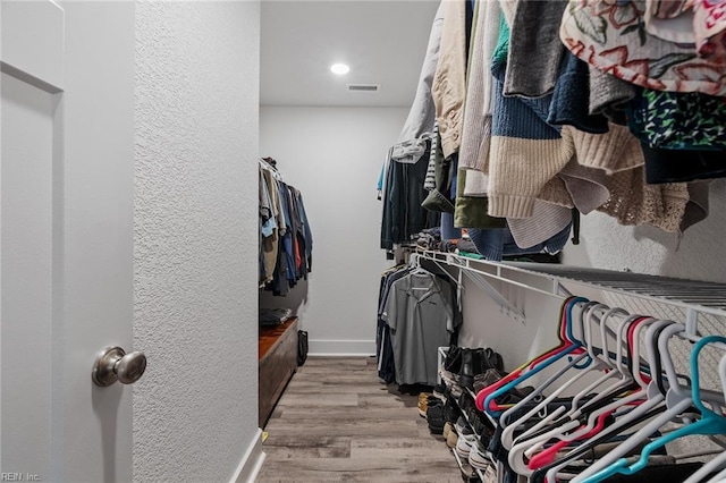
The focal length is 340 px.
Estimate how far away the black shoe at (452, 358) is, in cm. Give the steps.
Edge pixels: (453, 346), (453, 373)
Physical size across the view: about 14.7 cm
Size in pixels = 373 - 346 = 27 px
Distance from the camera = focal length * physical size / size in pixels = 340 * 14.7 / 27 = 185.1 cm
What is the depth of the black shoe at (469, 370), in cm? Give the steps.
Edge pixels: (471, 349), (465, 387)
Physical size across the view: about 19.3 cm
Size in pixels = sqrt((471 - 465)^2 + (387 - 349)^2) = 38 px
Distance from the camera = focal length * physical size / size in pixels = 340 * 19.3 / 38 = 172.7 cm
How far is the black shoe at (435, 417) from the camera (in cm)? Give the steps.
Edge pixels: (435, 399), (435, 434)
Physical size across the view: about 20.4 cm
Size in pixels = 434 - 399 = 35 px
Distance from the camera = focal length * physical size / size in pixels = 340 * 20.4 / 35 = 198.2 cm
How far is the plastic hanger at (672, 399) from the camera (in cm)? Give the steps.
Edge pixels: (679, 323), (583, 482)
Physical size across the view: about 27.4 cm
Size in pixels = sqrt((679 - 583)^2 + (482 - 323)^2) = 186 px
Distance from the camera = focal length * physical size / size in pixels = 340 * 27.4 / 186 = 50.1 cm
